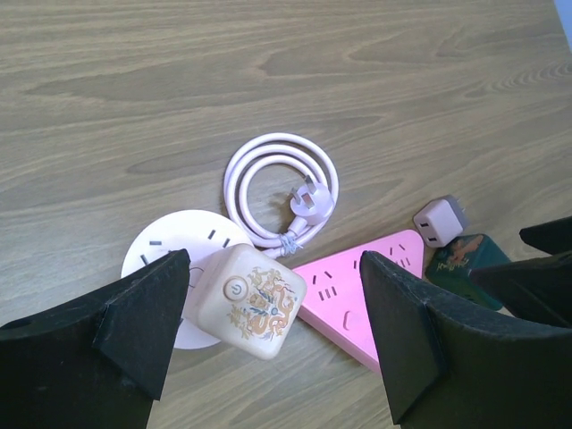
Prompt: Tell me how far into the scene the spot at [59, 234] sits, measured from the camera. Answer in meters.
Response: The depth is 0.247 m.

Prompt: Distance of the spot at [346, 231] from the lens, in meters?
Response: The depth is 0.342 m.

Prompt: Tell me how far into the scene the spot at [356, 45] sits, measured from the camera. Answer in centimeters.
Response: The spot at [356, 45] sits about 38.2 cm away.

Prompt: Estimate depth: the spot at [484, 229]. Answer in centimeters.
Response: Its depth is about 42.0 cm.

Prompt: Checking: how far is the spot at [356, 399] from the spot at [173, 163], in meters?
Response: 0.266 m or so.

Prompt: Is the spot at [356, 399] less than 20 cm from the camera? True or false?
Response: False.

